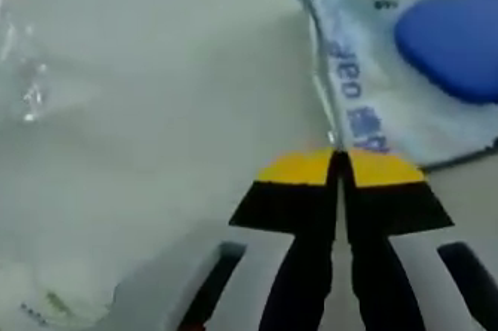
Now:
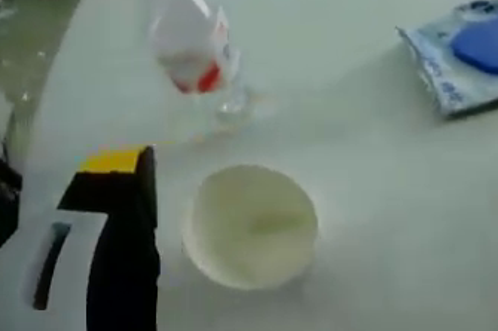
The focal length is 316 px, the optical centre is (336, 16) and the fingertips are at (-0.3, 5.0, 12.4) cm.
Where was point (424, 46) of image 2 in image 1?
[339, 25]
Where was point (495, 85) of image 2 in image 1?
[460, 124]
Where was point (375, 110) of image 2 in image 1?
[236, 124]
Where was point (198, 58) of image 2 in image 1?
out of view
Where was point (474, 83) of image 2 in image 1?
[421, 117]
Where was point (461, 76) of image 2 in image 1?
[398, 97]
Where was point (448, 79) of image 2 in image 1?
[370, 101]
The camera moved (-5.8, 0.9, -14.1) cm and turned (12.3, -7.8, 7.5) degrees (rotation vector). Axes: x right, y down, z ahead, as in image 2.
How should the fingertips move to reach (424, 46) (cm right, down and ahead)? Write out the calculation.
Match in image 1: (339, 25)
Lens distortion: small
With the camera's turn undone = (339, 25) rotated by (-12.3, 7.8, -7.5) degrees = (389, 91)
Shift in y = 91 − 46 = 45 px
Pixels from centre = 91 − 16 = 75 px
Depth = (focal length × move down − pixels from centre × move ahead) / shift = (316 × 0.9 − 75 × (-14.1)) / 45 = (284.4 − (-1057.5)) / 45 = 1341.9 / 45 = 29.8 cm
Right of the camera ≈ 8.6 cm
Down from the camera ≈ 2.9 cm
From the fingertips = (right, down, depth) − fingertips = (8.6, 2.9, 29.8) − (-0.3, 5.0, 12.4) = (8.9, -2.1, 17.4) cm
If I closed now, would that point be between the fingertips? no
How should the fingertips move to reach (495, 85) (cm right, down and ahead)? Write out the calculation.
Match in image 1: (460, 124)
Lens distortion: noticeable, but triangulation still works here
With the camera's turn undone = (460, 124) rotated by (-12.3, 7.8, -7.5) degrees = (550, 195)
Shift in y = 195 − 85 = 110 px
Pixels from centre = 195 − 16 = 179 px
Depth = (focal length × move down − pixels from centre × move ahead) / shift = (316 × 0.9 − 179 × (-14.1)) / 110 = (284.4 − (-2523.9)) / 110 = 2808.3 / 110 = 25.5 cm
Right of the camera ≈ 14.4 cm
Down from the camera ≈ 6.2 cm
From the fingertips = (right, down, depth) − fingertips = (14.4, 6.2, 25.5) − (-0.3, 5.0, 12.4) = (14.7, 1.2, 13.1) cm
If I closed now, would that point be between the fingertips? no
